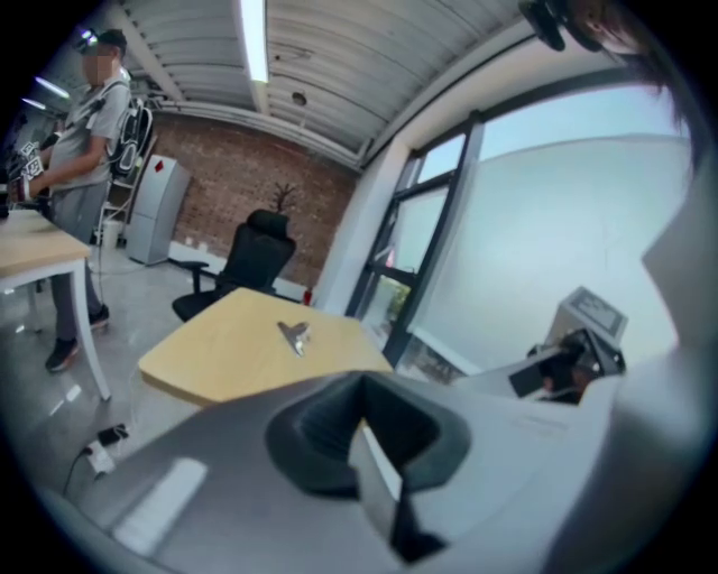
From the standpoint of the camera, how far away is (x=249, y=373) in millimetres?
295

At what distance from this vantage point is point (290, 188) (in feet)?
7.694

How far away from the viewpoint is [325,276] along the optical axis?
2439 mm

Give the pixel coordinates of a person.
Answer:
(79, 169)

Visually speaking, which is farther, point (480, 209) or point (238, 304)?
point (480, 209)

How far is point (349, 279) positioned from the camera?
73.78 inches

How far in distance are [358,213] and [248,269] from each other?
1.307 meters

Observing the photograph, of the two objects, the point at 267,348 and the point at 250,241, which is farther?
the point at 250,241

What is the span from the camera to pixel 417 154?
1.713m

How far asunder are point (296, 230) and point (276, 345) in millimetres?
2569

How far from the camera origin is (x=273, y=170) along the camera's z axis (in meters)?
2.215

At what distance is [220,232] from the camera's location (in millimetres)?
2176

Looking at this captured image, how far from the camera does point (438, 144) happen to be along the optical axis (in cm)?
140.8

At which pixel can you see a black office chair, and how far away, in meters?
(252,252), 1.147 meters

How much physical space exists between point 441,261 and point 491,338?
1.764ft

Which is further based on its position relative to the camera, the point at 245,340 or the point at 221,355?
the point at 245,340

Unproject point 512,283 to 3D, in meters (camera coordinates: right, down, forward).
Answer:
(0.708, -0.025, 0.645)

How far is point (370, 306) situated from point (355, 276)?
417mm

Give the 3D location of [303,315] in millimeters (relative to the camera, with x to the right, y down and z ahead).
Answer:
(-251, 118, 704)
